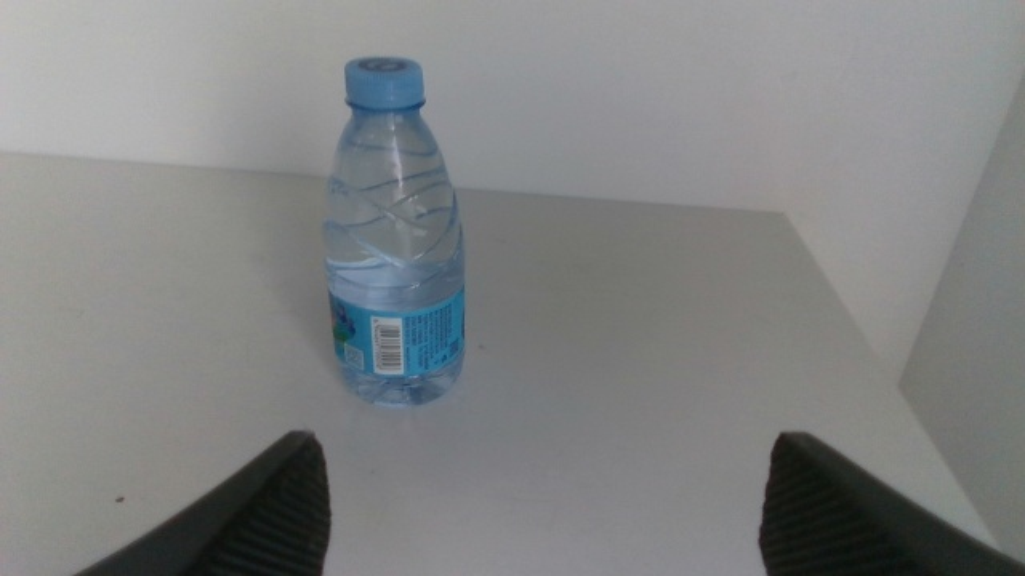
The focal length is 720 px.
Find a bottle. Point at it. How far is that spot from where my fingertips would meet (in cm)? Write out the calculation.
Where the fingertips would meet: pixel (546, 486), depth ≈ 11.9 cm
Bottle: pixel (393, 229), depth ≈ 32.2 cm
Forward = object depth − fingertip depth = 32.2 − 11.9 = 20.3 cm
Right of the fingertips ≈ -5.6 cm
Down from the fingertips ≈ -6.0 cm
Distance = √(forward² + right² + down²) = √(20.3² + (-5.6)² + (-6.0)²) = 21.9 cm
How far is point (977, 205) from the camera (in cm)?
62.0
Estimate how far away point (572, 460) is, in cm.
34.4
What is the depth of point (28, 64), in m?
0.555
